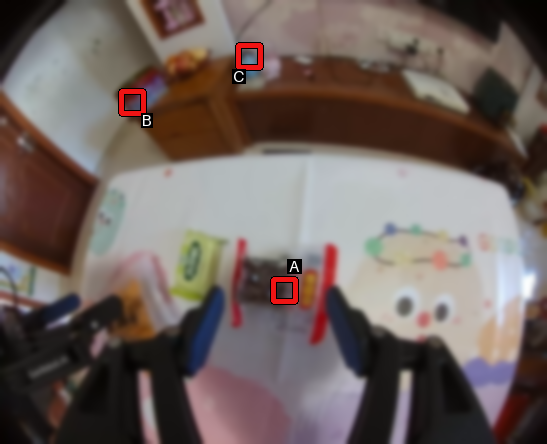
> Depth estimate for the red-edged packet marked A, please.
164 millimeters.
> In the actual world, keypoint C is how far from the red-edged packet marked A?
1025 millimeters.
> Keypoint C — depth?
692 millimeters.
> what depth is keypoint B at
623 millimeters.
